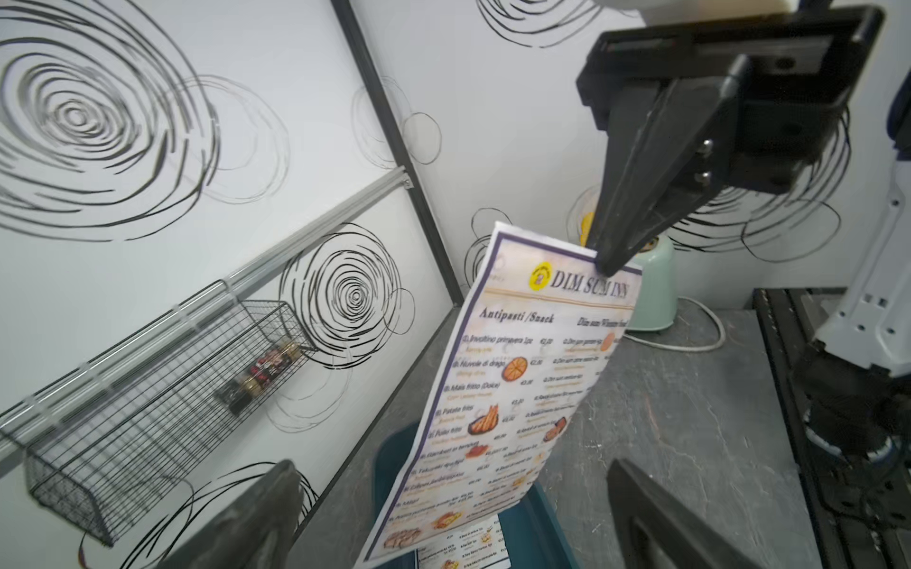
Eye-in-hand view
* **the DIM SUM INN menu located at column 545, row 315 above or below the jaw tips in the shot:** above
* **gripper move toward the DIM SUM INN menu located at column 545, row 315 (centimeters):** 4.6 right, then 0.7 up, then 7.1 forward
